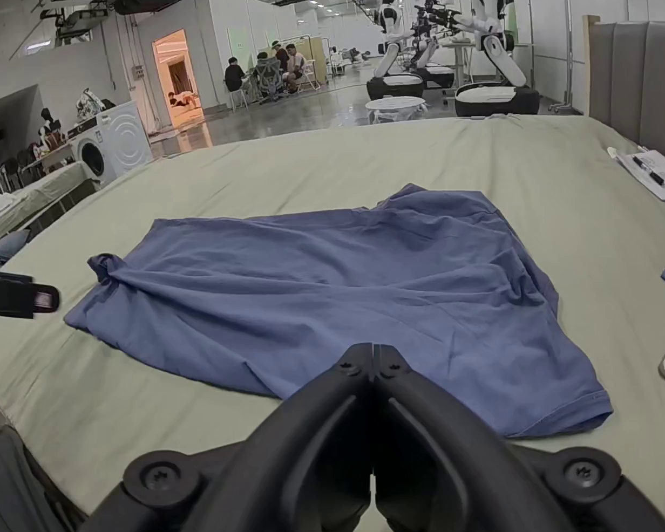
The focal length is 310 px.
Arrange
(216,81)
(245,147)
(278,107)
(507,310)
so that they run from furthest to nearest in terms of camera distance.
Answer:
(216,81), (278,107), (245,147), (507,310)

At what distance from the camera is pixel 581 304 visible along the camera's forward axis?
25.0 cm

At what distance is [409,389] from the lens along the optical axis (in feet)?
0.267

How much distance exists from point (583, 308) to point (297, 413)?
31.4 cm

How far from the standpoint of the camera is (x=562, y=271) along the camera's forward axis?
290 mm

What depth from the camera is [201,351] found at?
30.6cm

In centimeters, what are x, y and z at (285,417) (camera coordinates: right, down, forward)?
(-1.3, 3.9, 7.4)

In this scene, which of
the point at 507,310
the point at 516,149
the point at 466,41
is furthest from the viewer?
the point at 466,41

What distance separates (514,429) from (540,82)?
168.52 inches

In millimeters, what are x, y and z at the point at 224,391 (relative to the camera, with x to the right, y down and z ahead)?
(-104, 122, 272)

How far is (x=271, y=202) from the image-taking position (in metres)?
0.586

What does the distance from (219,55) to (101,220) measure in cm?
701.2

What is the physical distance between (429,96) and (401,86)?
0.797m

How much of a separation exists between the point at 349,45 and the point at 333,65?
610 mm

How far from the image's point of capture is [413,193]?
0.412 m

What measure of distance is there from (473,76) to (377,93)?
189.4cm

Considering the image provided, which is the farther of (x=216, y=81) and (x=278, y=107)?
(x=216, y=81)

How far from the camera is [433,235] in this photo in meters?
0.369

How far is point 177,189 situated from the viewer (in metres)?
0.796

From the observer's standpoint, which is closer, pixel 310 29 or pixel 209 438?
pixel 209 438

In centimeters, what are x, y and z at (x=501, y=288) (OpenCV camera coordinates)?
(16.8, 2.8, 27.8)

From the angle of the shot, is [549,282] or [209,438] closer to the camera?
[209,438]

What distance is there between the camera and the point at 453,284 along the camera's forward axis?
0.989ft
